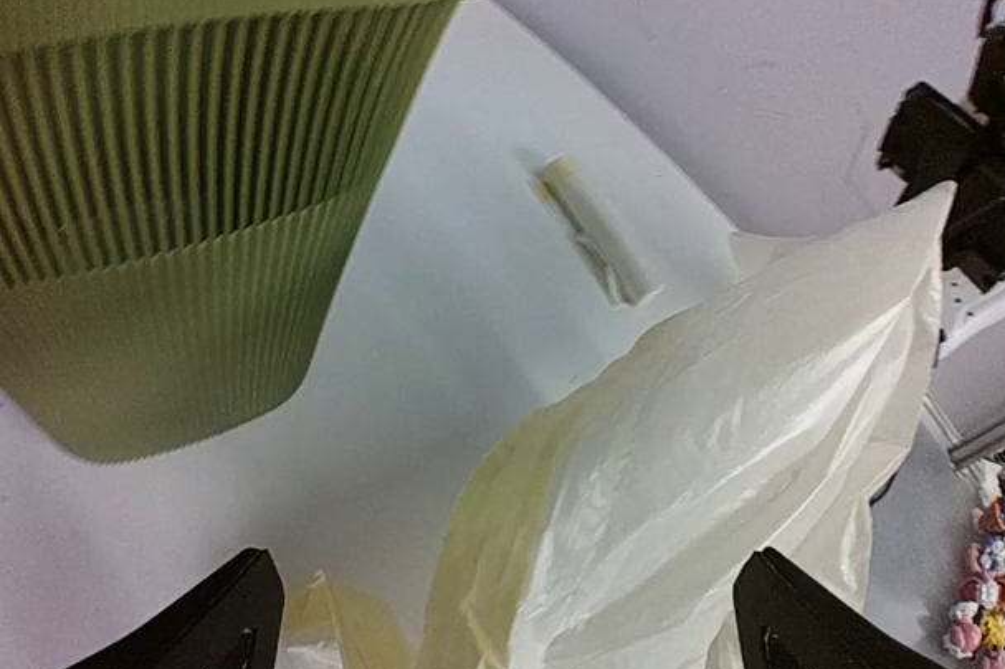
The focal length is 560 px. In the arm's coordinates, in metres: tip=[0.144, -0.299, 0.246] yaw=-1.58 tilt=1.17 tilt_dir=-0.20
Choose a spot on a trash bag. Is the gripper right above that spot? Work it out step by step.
Trash bag: pixel (751, 423)
Where the gripper would land: (333, 642)
Offset right in the picture ≈ 0.079 m
Offset up in the picture ≈ 0.051 m
Picture right, in the arm's axes = (cos(yaw), sin(yaw)) = (cos(-1.58), sin(-1.58)) = (-0.009, -1.000)
Picture up, in the arm's axes = (-sin(yaw), cos(yaw)) = (1.000, -0.009)
Move = offset right × picture right + offset up × picture up = 0.079 × (-0.009, -1.000) + 0.051 × (1.000, -0.009) = (0.050, -0.079) m
New position = tip + move = (0.144, -0.299) + (0.050, -0.079) = (0.194, -0.378) m
Distance to move = √(0.050² + (-0.079)²) = 0.093 m
Lined up (within 0.02 m)? 0.093 ≥ 0.02, so no
